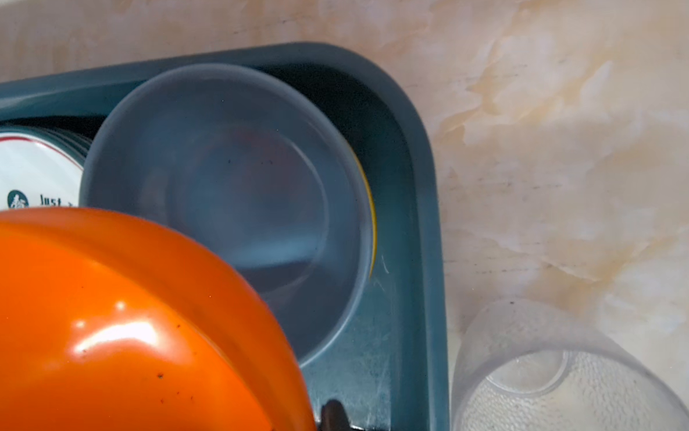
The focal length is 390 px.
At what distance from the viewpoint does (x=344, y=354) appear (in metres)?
0.231

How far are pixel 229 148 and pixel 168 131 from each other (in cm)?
2.6

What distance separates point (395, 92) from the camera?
140 mm

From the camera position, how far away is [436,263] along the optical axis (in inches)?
5.72

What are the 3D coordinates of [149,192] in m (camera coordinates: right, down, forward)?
(-0.085, -0.010, 0.163)

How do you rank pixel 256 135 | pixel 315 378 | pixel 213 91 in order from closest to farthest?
pixel 213 91 < pixel 256 135 < pixel 315 378

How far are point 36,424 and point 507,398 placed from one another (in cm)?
20.6

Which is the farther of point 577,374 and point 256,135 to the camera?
point 577,374

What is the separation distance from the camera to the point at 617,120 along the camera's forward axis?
7.59 inches

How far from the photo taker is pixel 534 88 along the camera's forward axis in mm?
198

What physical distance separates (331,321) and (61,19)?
0.265 m

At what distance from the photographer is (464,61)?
0.663 feet

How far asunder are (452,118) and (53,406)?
0.199 m

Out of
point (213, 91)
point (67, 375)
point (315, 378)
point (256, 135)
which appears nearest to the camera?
point (67, 375)

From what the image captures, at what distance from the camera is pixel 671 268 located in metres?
0.197

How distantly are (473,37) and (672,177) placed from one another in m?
0.108

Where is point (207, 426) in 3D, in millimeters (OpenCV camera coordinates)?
(-45, 64, 126)

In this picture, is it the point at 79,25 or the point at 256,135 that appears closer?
the point at 256,135

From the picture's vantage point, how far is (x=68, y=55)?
24.8 centimetres

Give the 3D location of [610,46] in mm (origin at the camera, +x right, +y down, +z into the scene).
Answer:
(121, -73, 189)

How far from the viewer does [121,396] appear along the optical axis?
0.123 metres

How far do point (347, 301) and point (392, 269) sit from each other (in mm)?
73

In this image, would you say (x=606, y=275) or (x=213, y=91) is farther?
(x=606, y=275)
